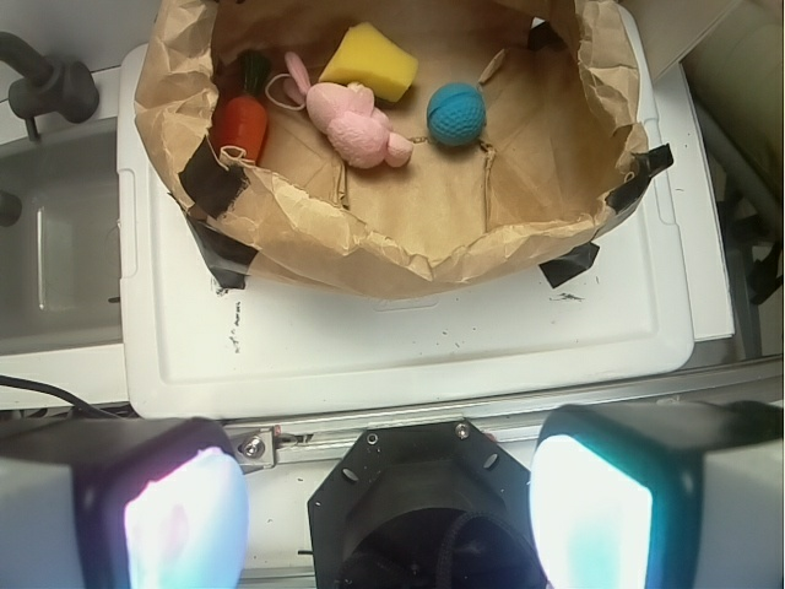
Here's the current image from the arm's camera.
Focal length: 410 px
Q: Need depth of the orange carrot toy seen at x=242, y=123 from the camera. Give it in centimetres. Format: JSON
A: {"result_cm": 27.3}
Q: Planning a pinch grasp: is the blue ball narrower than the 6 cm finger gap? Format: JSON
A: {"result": true}
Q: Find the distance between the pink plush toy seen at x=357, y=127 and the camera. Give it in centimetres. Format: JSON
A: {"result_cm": 25.4}
